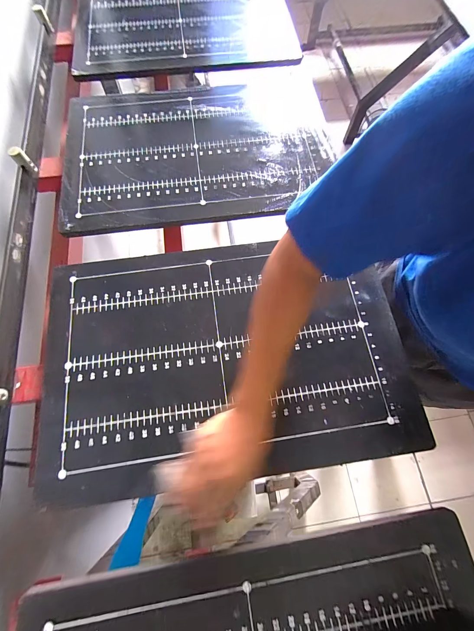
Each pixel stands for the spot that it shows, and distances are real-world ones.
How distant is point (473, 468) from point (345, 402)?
4.538 feet

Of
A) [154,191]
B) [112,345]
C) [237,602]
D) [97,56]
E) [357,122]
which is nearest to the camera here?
[237,602]

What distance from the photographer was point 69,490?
0.394 meters

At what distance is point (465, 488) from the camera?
128.3cm

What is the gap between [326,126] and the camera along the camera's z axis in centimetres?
221.2

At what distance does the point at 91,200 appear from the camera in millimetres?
574

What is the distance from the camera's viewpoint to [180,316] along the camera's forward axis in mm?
483

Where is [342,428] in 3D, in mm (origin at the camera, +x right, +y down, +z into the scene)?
(164, 176, 429)

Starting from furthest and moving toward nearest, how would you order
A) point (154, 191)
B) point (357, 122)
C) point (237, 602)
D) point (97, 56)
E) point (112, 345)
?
point (357, 122), point (97, 56), point (154, 191), point (112, 345), point (237, 602)

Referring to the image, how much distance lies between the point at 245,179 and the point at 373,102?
5.524ft

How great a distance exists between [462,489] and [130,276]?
67.52 inches

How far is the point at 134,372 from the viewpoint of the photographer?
451 millimetres

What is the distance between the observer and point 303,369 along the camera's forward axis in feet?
1.496

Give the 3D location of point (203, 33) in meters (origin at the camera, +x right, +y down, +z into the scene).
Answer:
(-0.096, -0.805, 0.784)

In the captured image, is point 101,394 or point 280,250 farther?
point 101,394

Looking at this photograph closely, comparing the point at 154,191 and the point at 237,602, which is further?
the point at 154,191

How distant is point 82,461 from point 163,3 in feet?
4.066

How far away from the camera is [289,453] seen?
0.413 m

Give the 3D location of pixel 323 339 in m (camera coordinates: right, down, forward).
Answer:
(0.150, 0.042, 0.475)

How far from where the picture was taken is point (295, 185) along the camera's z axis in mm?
590

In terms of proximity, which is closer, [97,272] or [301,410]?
[301,410]

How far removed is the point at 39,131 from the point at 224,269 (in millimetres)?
606

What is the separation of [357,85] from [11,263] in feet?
9.056
